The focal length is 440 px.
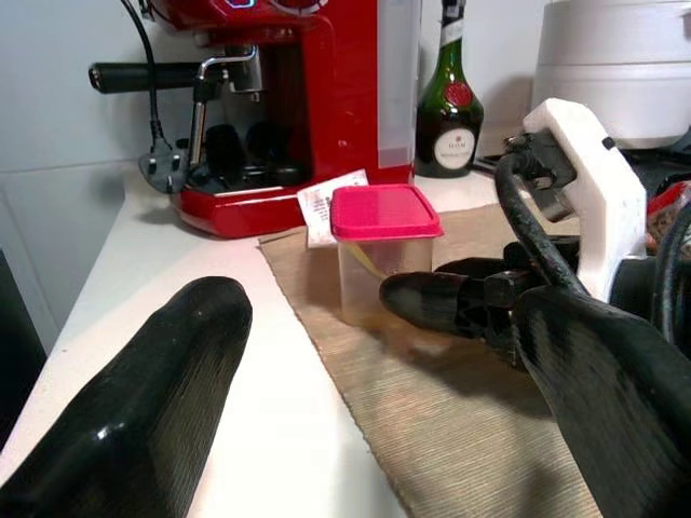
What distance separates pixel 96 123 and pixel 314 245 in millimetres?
352

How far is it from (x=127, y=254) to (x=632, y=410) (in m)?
0.412

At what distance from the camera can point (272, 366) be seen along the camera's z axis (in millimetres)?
238

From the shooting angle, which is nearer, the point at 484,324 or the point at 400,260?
the point at 484,324

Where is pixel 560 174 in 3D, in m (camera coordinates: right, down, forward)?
(0.076, -0.032, 0.159)

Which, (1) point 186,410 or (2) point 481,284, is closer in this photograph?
(1) point 186,410

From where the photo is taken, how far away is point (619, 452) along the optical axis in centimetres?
6.9

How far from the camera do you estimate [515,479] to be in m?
0.162

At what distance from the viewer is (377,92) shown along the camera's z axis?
1.368ft

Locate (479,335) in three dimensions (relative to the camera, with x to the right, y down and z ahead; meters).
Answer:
(0.057, 0.032, 0.195)

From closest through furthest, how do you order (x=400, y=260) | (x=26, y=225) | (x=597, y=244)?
(x=597, y=244), (x=400, y=260), (x=26, y=225)

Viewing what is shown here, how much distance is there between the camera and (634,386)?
0.063m

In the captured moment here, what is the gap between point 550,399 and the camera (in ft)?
0.303

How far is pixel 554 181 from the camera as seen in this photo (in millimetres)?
159

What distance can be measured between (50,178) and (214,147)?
20.5 centimetres

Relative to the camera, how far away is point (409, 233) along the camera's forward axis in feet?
0.817

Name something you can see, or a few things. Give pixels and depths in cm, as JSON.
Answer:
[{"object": "container", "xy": [385, 254], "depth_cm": 25.2}]

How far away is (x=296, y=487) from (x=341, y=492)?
0.057ft
